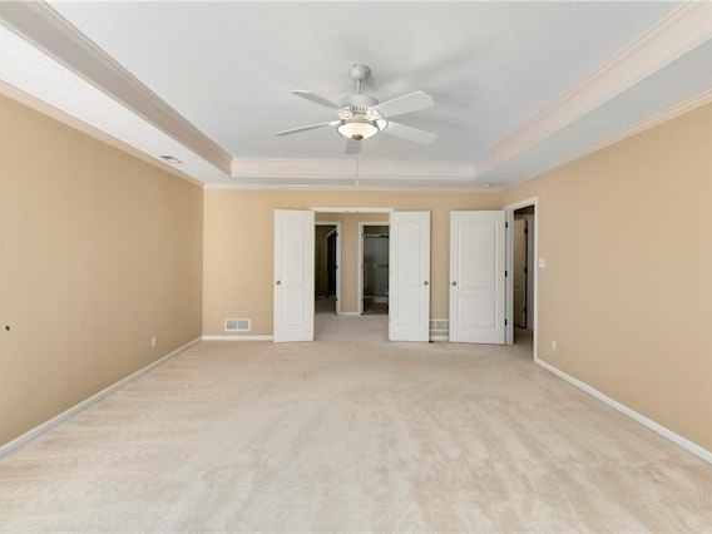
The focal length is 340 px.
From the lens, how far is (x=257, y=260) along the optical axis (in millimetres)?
5356

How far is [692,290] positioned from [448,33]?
2440 millimetres

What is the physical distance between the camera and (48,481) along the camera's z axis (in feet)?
6.56

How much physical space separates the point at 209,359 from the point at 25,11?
12.0 feet

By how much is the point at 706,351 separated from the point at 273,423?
10.4ft

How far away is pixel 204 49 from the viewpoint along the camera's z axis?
7.01ft

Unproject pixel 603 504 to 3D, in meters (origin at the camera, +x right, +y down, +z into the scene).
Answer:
(1.35, 1.30, 1.82)

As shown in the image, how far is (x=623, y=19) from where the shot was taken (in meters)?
1.82

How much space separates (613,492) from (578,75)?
2.72 metres

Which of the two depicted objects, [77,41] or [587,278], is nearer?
[77,41]

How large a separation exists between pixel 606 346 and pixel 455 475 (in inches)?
85.0

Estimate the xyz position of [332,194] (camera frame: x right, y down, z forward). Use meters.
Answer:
(-0.37, -1.17, 5.43)

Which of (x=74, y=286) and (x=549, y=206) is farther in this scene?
(x=549, y=206)

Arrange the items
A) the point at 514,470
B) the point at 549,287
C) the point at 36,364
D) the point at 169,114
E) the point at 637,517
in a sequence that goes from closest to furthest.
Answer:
the point at 637,517 → the point at 514,470 → the point at 36,364 → the point at 169,114 → the point at 549,287

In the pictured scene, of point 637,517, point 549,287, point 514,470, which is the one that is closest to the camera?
point 637,517

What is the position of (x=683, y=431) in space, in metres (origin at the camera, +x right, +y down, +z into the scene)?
(2.36, 1.19, 2.40)

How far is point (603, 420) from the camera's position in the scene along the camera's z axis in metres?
2.78

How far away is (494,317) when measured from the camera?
5171 millimetres

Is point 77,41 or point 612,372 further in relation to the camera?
point 612,372

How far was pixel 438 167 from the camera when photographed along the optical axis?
4.78 metres

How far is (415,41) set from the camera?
6.69 feet

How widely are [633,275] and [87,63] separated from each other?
435 cm

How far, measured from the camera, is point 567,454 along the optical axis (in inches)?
89.8
